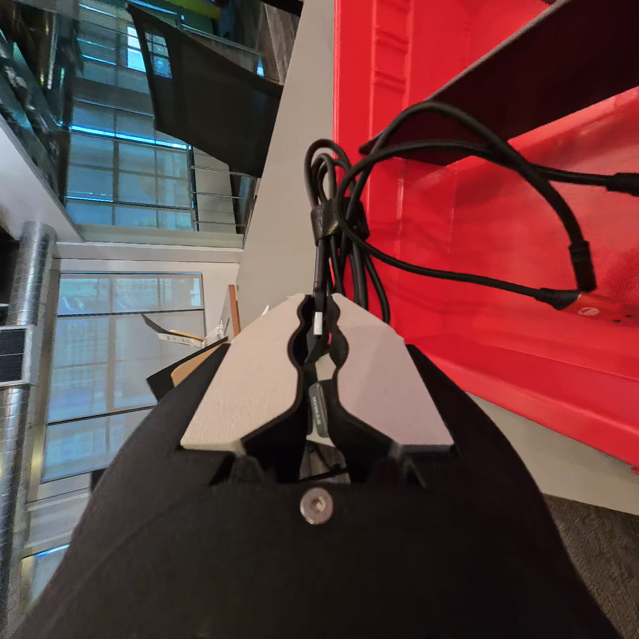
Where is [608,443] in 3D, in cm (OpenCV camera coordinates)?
(11.0, 4.7, 10.2)

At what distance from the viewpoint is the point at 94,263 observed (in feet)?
14.227

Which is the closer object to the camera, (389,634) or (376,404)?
(389,634)

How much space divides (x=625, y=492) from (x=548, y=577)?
15.4 cm

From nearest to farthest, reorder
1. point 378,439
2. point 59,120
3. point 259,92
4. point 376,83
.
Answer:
point 378,439
point 376,83
point 259,92
point 59,120

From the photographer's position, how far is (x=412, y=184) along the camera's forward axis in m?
0.198

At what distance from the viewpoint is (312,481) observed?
1.934 m

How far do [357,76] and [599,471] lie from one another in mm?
270

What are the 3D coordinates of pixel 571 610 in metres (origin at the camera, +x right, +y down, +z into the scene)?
(0.038, 0.044, 0.041)

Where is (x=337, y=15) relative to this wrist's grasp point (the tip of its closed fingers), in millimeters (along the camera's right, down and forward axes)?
(11, -176, 22)

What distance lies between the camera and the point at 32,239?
3.514 meters

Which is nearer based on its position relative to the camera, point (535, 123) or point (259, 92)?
point (535, 123)

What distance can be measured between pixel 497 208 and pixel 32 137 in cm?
551.1

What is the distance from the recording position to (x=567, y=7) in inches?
3.21

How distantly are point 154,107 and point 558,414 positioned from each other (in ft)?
4.267

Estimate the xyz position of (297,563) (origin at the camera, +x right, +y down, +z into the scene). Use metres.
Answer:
(-0.004, 0.038, 0.042)

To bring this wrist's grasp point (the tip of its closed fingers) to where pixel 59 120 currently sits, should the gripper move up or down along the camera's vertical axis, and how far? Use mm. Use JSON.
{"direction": "up", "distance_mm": 3108}

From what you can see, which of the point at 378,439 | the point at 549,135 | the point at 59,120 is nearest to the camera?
the point at 378,439

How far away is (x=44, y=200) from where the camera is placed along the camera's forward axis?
3301mm

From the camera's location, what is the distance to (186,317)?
468.3cm

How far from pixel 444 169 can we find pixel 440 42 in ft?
0.262

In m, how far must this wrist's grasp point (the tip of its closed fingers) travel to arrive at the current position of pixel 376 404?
0.079

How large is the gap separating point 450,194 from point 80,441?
5219mm

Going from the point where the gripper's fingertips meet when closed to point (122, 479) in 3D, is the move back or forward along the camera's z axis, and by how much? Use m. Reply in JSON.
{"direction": "back", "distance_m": 0.086}

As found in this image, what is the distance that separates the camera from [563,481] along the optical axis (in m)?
0.158

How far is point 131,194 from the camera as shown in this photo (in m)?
4.928
